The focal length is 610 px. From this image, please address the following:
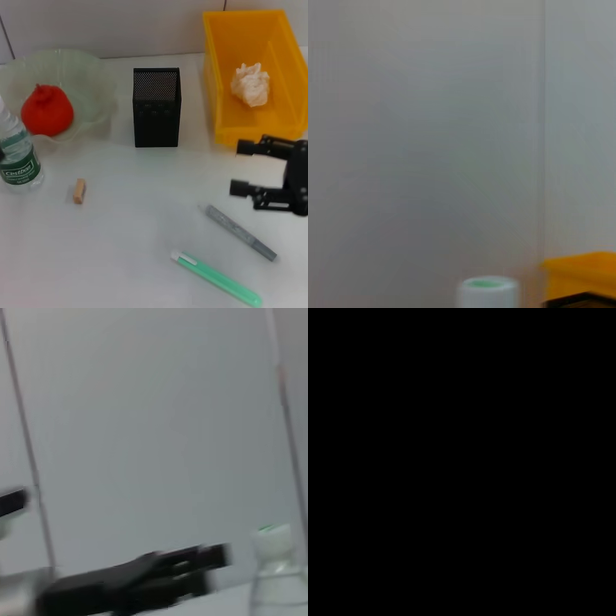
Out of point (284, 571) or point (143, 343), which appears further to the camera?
point (143, 343)

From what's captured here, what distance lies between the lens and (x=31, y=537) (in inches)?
34.09

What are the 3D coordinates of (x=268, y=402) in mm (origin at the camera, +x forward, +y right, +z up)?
(960, 182, 96)

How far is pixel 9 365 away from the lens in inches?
33.67

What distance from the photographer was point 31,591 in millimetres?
522

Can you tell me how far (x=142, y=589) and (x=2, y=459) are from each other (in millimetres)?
413

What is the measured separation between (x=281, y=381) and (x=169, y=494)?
0.847 feet

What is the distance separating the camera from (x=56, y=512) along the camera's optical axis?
874mm

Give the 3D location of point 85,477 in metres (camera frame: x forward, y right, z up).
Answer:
(0.883, -0.098, -0.022)

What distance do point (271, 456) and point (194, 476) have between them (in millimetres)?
134

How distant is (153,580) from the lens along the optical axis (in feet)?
1.68

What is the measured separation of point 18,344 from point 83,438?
6.10 inches

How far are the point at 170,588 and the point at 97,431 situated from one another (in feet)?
1.38

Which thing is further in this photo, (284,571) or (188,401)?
(188,401)

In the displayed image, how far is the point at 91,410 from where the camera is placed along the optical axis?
0.89 meters

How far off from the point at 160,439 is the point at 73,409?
135mm

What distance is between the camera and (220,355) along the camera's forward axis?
0.94 meters

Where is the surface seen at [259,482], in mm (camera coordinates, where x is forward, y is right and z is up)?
(958, 167, -33)

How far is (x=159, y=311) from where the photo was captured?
0.91 meters

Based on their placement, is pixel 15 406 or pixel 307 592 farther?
pixel 15 406

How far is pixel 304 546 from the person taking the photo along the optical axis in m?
0.98
